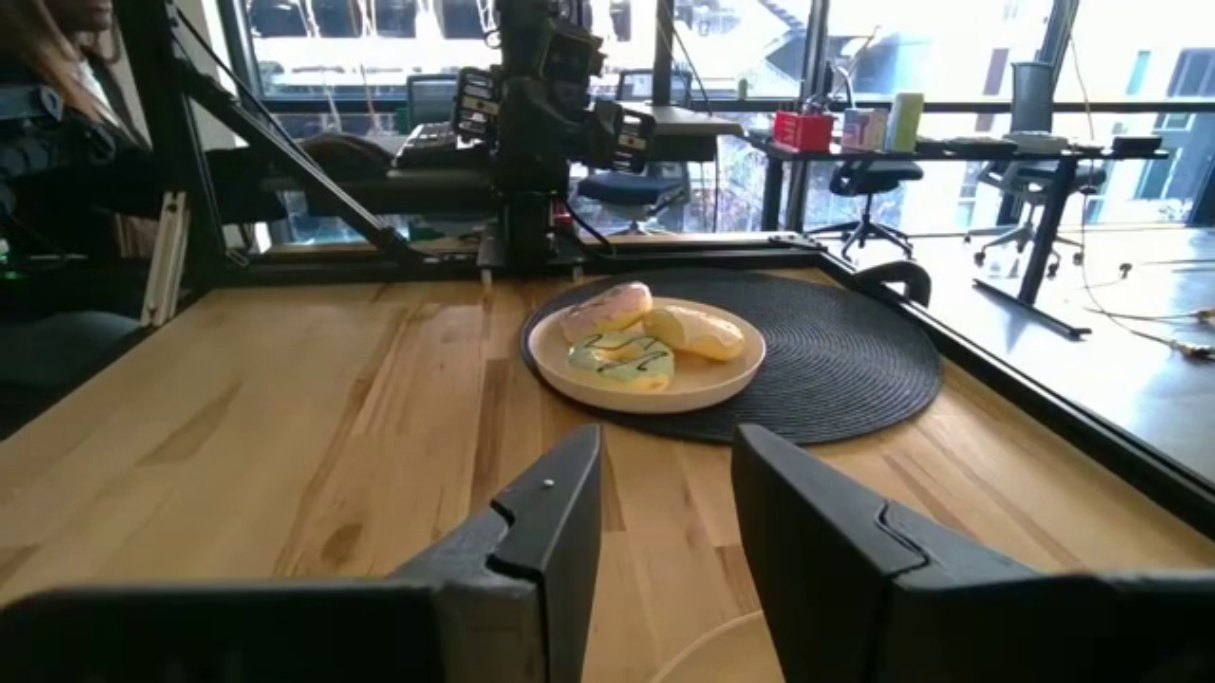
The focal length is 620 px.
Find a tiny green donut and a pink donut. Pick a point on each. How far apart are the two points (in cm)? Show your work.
Tiny green donut: at (617, 359), depth ~ 46.6 cm
Pink donut: at (610, 312), depth ~ 50.4 cm
Gap in the image plane ~ 3.8 cm
Depth gap = 50.4 - 46.6 = 3.8 cm
Straight-line distance = sqrt(gap in the image plane**2 + depth gap**2) = sqrt(3.8**2 + 3.8**2) = 5.4 cm
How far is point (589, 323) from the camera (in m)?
0.504
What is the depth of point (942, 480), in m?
0.388
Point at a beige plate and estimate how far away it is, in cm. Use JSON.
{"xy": [710, 380], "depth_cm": 47.3}
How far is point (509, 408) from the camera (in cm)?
45.9
